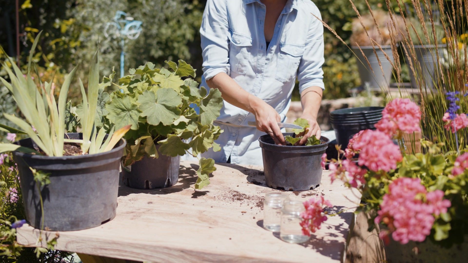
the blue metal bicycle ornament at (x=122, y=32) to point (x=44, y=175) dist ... 3.35 m
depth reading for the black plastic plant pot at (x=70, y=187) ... 1.51 m
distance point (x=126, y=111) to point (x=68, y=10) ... 2.81 m
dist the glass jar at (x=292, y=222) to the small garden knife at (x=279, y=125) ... 0.48 m
